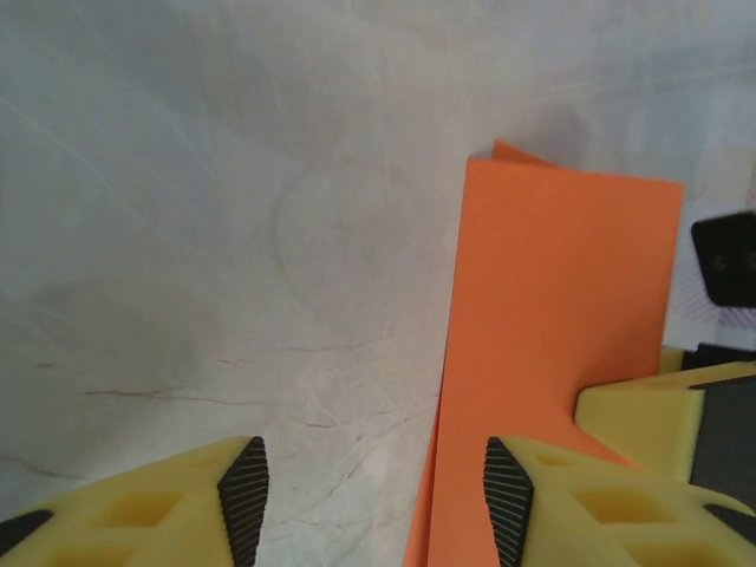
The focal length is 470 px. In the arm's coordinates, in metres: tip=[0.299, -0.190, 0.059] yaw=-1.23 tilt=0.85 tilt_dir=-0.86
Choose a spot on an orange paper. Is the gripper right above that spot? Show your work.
Orange paper: pixel (565, 253)
Going straight down, the gripper lands at: (262, 403)
Gap right in the image ~ 0.105 m
Gap up in the image ~ 0.032 m
Image right, in the arm's axes = (cos(yaw), sin(yaw)) = (cos(-1.23), sin(-1.23)) = (0.334, -0.942)
Image up, in the arm's axes = (-sin(yaw), cos(yaw)) = (0.942, 0.334)
Move = gap right * image right + gap up * image up = 0.105 * (0.334, -0.942) + 0.032 * (0.942, 0.334) = (0.065, -0.088) m
Target = tip + move = (0.299, -0.190) + (0.065, -0.088) = (0.364, -0.278) m
Length of the move = sqrt(0.065**2 + (-0.088)**2) = 0.109 m
Lined up (within 0.02 m)? 0.109 >= 0.02, so no
